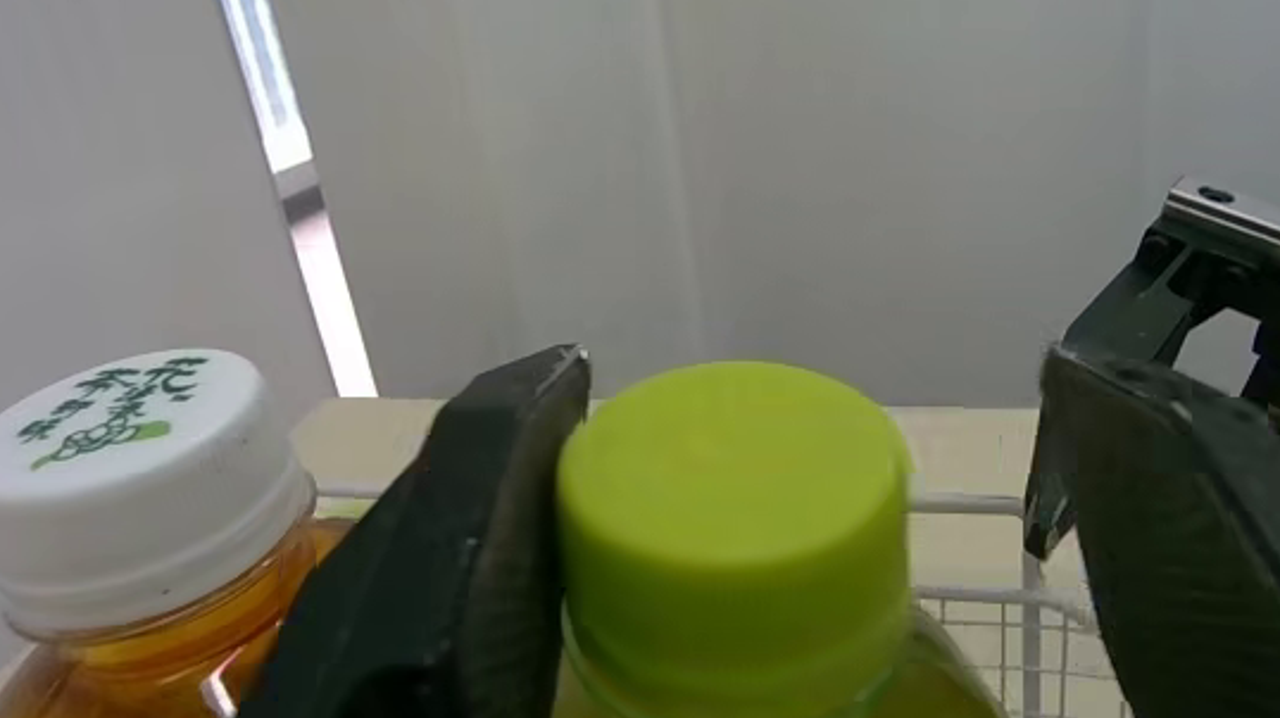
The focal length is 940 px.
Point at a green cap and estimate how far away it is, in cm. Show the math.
Location: (731, 495)
Edges: (565, 553), (906, 547)
Size in pixels = sqrt((906 - 565)**2 + (553 - 547)**2) = 341 px
Real size ~ 2.9 cm
Depth = focal length * real size / size in pixels = 940 * 2.9 / 341 = 8.0 cm
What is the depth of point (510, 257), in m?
0.857
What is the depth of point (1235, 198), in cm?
16.6
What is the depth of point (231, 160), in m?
0.821
